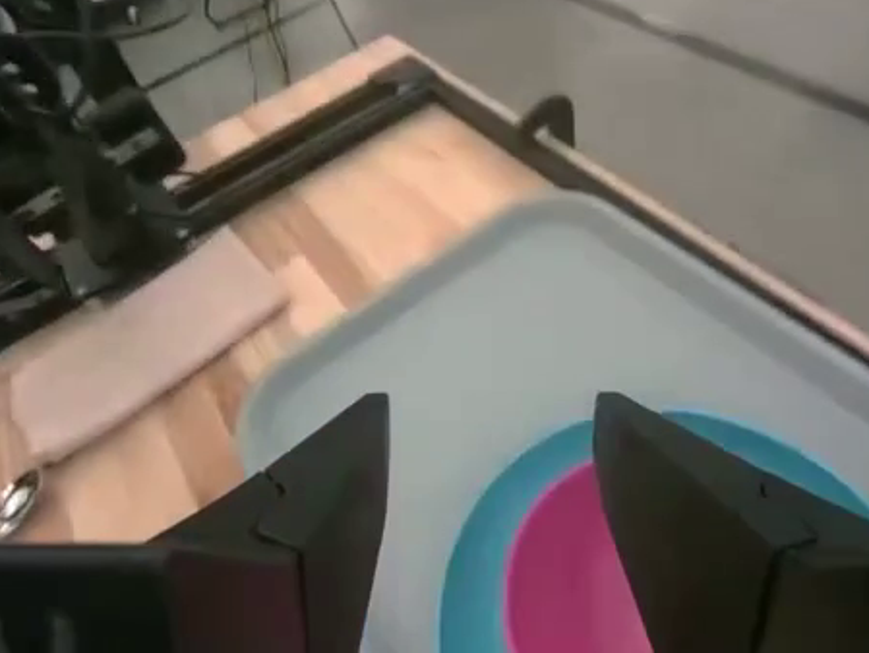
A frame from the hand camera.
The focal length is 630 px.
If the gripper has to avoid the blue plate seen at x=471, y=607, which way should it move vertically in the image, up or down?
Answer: Up.
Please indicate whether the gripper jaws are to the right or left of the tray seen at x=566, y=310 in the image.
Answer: Left.
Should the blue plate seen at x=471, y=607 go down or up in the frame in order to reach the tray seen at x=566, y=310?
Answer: Up.
